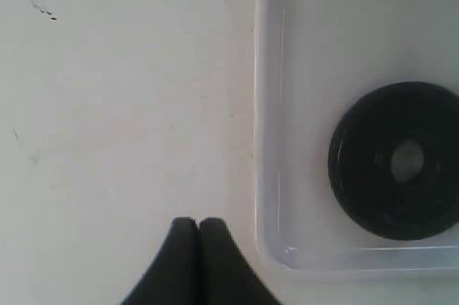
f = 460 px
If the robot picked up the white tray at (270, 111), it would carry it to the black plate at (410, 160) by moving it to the right in the frame.
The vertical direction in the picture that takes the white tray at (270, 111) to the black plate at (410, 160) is down.
